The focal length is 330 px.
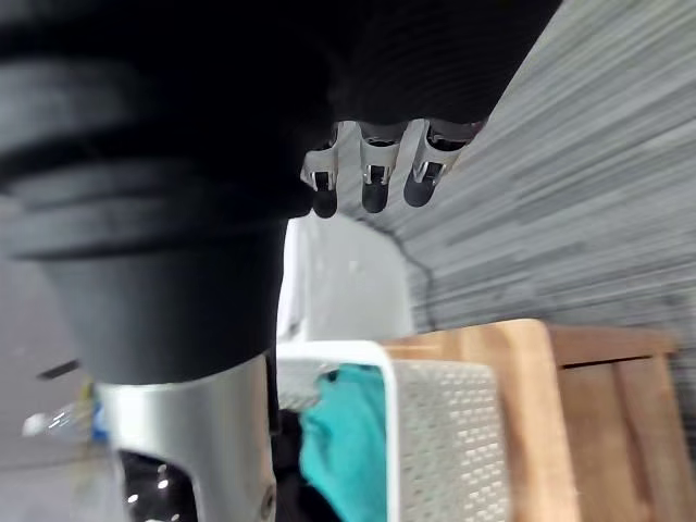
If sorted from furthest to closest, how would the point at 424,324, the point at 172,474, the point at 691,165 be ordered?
1. the point at 424,324
2. the point at 691,165
3. the point at 172,474

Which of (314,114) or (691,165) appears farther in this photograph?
(691,165)

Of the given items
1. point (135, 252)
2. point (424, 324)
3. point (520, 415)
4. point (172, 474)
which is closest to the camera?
point (135, 252)

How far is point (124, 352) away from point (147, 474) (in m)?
0.044

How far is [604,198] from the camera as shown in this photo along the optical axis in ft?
1.895

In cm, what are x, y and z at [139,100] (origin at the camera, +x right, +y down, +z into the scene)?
(-2.9, -2.5, 4.7)

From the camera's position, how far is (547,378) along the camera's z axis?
0.315 metres

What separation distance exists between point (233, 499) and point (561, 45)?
925 millimetres

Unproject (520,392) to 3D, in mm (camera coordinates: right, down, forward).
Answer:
(183, 120, 332)

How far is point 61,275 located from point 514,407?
380 millimetres

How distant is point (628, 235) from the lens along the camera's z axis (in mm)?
544

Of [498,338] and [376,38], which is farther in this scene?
[498,338]

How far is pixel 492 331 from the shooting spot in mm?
369

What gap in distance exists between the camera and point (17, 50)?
45 millimetres

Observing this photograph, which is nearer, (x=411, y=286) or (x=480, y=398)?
(x=480, y=398)

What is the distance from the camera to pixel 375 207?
0.199m

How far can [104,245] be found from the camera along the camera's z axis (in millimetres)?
55

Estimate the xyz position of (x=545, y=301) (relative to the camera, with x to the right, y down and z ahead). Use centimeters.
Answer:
(39.2, 5.3, 62.4)

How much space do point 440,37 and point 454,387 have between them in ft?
1.009

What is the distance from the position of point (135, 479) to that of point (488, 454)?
325 millimetres

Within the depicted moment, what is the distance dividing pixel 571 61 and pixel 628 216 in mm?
345

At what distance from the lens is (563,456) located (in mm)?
296

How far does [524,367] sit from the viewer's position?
333 millimetres
